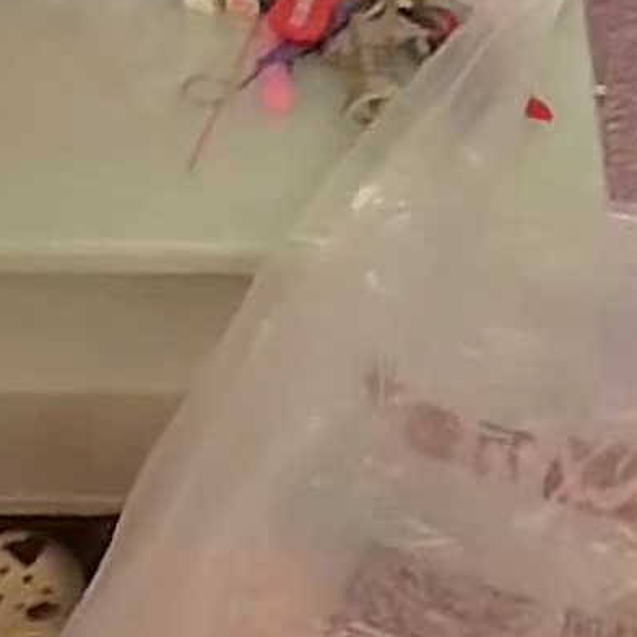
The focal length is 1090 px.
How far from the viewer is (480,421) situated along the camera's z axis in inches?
17.47

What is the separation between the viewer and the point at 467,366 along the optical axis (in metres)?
0.451

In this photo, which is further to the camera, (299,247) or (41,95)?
(41,95)

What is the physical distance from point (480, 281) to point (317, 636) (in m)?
0.171

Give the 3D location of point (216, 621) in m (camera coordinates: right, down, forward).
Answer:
(-0.035, 0.106, 0.378)

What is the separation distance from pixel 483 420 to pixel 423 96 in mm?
182

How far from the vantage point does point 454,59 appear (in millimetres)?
559

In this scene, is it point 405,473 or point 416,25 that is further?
point 416,25

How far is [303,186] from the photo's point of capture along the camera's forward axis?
1.716ft

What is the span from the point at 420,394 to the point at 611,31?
1097 mm

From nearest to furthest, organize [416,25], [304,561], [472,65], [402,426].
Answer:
1. [304,561]
2. [402,426]
3. [472,65]
4. [416,25]

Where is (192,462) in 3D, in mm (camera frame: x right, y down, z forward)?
(-48, 56, 421)

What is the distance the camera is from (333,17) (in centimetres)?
61.6

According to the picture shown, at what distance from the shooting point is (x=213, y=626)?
0.377 m

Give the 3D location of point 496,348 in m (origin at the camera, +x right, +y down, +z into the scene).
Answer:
(0.074, 0.013, 0.450)

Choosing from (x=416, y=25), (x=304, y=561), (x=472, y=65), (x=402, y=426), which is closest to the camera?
(x=304, y=561)

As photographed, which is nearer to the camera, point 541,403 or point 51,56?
point 541,403

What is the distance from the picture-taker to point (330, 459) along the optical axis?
42.7cm

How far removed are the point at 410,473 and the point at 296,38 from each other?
0.939 ft

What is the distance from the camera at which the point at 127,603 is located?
38.5 centimetres

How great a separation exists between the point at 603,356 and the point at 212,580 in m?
0.178

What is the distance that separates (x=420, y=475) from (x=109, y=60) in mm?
325

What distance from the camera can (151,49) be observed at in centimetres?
63.8
